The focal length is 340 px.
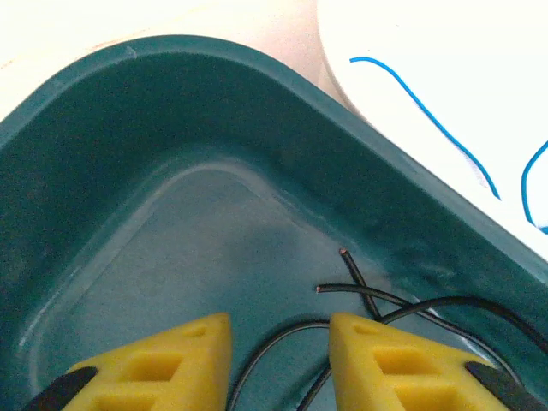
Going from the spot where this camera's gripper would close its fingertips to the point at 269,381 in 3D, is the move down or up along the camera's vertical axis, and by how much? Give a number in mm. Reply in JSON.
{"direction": "down", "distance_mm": 38}

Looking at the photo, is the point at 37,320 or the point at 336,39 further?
the point at 37,320

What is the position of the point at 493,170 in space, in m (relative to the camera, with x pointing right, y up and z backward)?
(0.102, 0.016, -0.155)

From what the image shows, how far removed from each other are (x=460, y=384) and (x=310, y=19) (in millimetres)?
162

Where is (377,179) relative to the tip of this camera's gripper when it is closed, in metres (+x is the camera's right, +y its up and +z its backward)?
(0.029, 0.042, -0.007)

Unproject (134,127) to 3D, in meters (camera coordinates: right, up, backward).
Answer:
(-0.046, 0.026, -0.110)

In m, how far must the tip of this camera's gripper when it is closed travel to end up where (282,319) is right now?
0.05

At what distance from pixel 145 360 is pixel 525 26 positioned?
0.709ft

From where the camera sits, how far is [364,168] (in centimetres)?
9.9

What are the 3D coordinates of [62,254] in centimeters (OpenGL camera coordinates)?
(-8.0, -1.9, -12.5)

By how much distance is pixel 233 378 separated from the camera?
0.14m

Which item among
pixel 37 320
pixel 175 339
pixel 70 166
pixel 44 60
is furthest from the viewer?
pixel 44 60

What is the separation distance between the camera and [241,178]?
14.6cm

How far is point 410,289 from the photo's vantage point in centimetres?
14.3

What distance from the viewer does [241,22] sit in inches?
6.36

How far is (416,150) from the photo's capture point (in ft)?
0.29

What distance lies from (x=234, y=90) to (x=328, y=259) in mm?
81

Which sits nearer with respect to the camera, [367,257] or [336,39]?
[336,39]

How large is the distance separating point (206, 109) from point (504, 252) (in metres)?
0.10

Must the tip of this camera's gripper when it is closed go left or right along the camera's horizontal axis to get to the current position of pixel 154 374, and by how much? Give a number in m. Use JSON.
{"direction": "left", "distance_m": 0.028}

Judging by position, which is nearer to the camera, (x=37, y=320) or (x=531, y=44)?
(x=37, y=320)

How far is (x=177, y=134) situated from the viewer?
4.95 inches

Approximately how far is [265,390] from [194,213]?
7.9 cm

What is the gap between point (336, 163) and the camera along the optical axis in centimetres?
10.8

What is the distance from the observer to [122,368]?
0.06 m

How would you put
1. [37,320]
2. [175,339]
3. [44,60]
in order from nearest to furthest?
1. [175,339]
2. [37,320]
3. [44,60]

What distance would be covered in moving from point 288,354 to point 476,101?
0.476 ft
